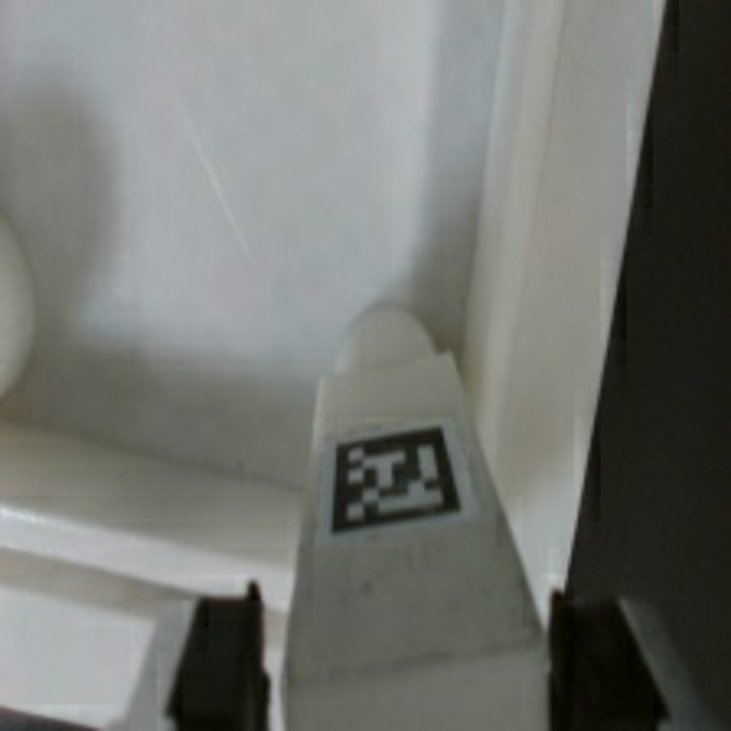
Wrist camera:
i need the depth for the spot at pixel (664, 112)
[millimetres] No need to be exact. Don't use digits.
One hundred thirty-eight millimetres.
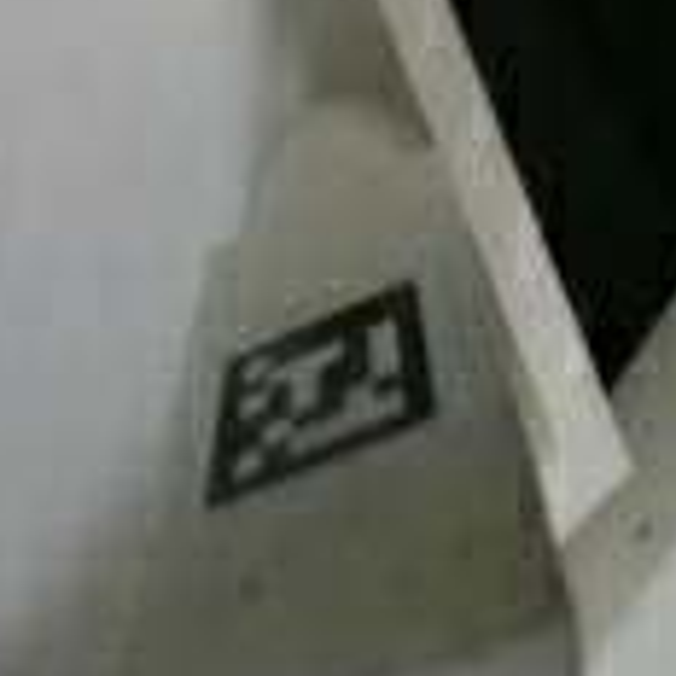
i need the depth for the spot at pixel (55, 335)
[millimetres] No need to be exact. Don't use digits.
One hundred forty-six millimetres.
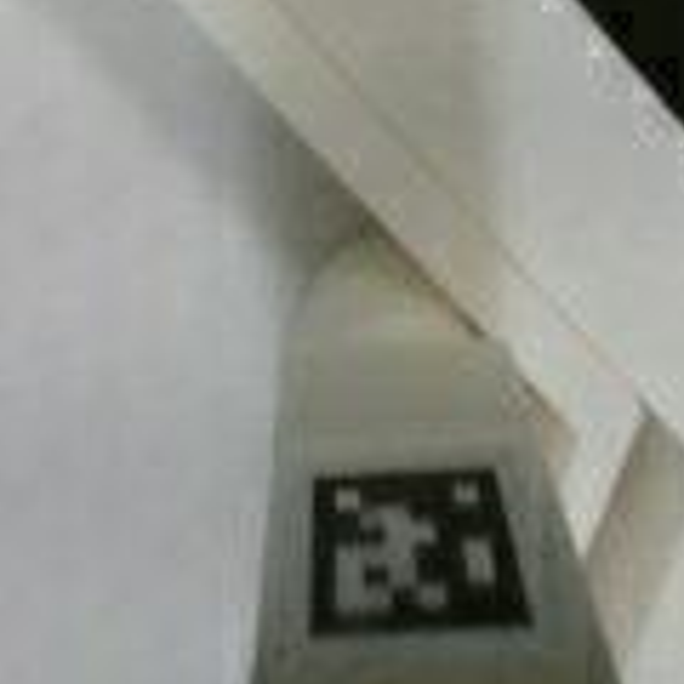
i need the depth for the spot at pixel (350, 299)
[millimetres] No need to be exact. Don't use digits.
One hundred thirty-one millimetres.
